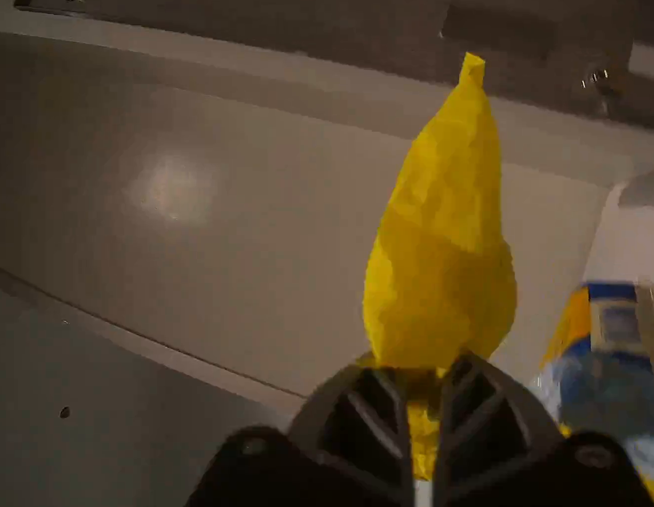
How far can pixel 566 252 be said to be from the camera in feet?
2.104

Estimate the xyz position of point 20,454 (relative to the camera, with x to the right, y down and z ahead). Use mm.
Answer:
(-1359, 878, 2113)

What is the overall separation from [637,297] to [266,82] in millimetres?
476

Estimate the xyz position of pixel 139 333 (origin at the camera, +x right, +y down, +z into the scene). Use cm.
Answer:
(-33.5, 14.4, 90.6)

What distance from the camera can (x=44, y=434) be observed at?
2.202 meters

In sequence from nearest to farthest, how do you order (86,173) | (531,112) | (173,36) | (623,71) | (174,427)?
1. (623,71)
2. (531,112)
3. (173,36)
4. (86,173)
5. (174,427)

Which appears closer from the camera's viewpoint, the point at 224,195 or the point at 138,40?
the point at 138,40

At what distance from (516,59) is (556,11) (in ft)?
0.166

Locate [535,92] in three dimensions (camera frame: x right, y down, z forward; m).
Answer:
(0.154, -0.121, 0.336)

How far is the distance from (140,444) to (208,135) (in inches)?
93.30

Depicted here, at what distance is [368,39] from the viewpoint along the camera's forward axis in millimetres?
380

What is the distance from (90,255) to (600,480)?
3.274 feet

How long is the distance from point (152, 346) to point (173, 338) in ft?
0.153

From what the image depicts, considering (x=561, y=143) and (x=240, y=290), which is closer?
(x=561, y=143)

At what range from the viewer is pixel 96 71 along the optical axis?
36.04 inches

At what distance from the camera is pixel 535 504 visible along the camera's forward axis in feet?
0.217

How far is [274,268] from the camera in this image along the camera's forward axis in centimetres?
80.7

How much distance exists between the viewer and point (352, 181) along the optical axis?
75.3cm

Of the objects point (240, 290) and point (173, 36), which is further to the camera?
point (240, 290)

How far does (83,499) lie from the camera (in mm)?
2491

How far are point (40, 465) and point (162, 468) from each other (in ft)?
2.531

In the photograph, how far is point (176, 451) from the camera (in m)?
2.852

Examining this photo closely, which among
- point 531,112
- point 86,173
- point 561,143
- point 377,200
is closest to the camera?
point 531,112
